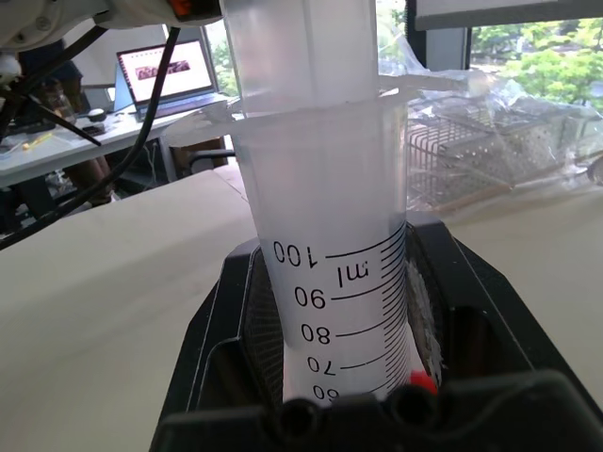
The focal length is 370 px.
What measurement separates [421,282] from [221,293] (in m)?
0.038

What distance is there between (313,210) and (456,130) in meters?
0.380

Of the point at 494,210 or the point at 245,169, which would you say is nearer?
the point at 245,169

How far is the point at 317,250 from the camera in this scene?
7.1 centimetres

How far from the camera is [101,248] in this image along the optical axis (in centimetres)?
42.6

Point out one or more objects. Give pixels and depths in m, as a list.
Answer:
- printed scale (339, 312): 0.077 m

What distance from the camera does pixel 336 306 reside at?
0.076 meters

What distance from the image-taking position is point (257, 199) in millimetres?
73

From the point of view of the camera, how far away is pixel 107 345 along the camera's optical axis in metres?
0.286

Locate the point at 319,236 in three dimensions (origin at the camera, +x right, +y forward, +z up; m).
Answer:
(0.004, 0.070, -0.002)

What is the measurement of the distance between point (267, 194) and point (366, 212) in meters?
0.019

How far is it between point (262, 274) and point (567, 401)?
56 millimetres

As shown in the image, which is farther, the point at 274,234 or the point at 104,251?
the point at 104,251

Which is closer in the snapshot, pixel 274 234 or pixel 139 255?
pixel 274 234

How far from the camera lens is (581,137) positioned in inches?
13.73

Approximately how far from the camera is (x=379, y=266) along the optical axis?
75 mm

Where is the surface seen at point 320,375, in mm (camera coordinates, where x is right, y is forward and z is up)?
(6, 86, -34)

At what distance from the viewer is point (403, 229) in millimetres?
80
